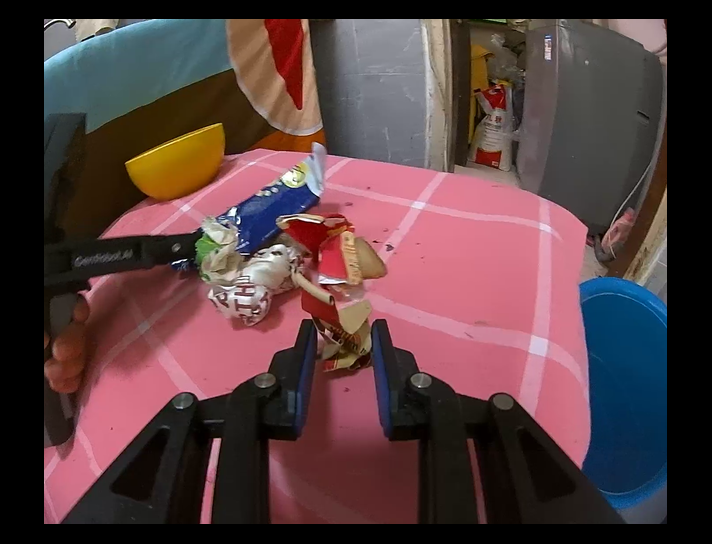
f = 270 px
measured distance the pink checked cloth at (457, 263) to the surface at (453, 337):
2.2 in.
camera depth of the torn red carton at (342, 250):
6.1 in.
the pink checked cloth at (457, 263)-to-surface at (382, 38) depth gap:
10.7 in.
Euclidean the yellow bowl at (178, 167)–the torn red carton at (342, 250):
8.8 in.
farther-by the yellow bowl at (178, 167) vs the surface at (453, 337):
4.2 in.
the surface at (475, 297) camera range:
5.5 in.
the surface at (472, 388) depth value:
4.0 in.
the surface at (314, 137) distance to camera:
19.5 in.
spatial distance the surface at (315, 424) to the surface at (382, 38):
26.4 in.
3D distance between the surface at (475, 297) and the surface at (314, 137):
18.9 in.
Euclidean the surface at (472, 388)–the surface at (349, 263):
3.6 in.
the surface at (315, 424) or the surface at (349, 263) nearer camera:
The surface at (315, 424).
